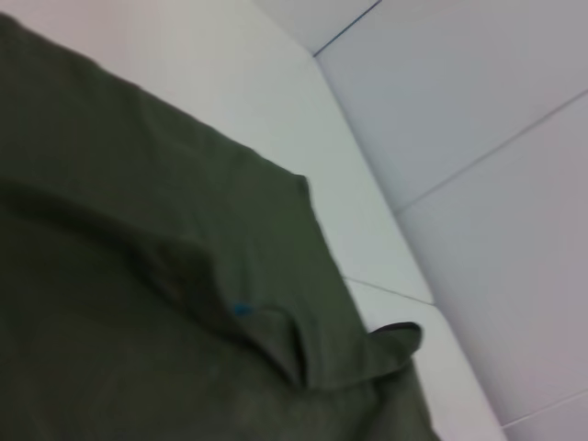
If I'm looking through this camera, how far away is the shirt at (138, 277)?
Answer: 37 cm
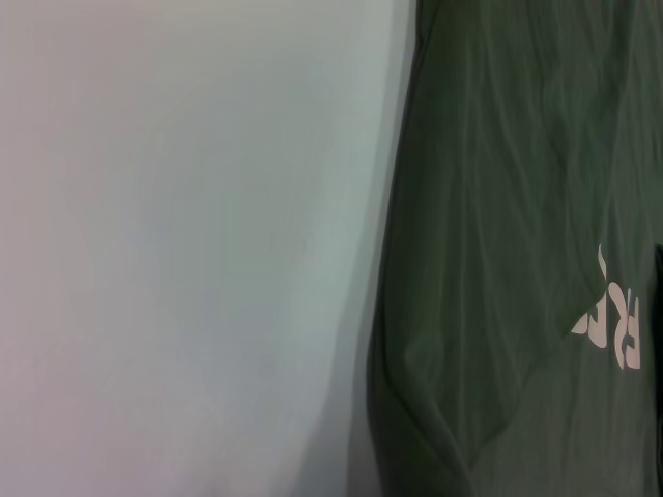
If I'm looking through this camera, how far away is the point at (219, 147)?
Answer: 17 cm
